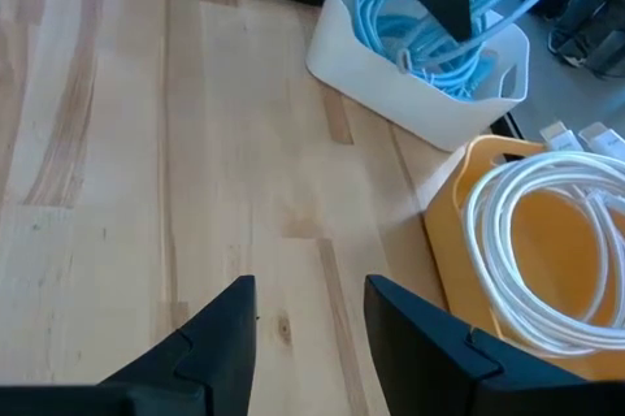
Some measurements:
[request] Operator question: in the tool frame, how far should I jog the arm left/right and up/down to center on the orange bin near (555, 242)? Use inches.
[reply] 8.9 to the right, then 3.2 down
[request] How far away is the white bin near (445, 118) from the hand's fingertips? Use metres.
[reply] 0.335
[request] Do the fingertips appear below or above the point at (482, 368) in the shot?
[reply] above
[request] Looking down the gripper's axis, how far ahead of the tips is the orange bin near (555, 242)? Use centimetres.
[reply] 24.0
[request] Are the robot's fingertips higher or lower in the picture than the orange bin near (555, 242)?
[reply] lower
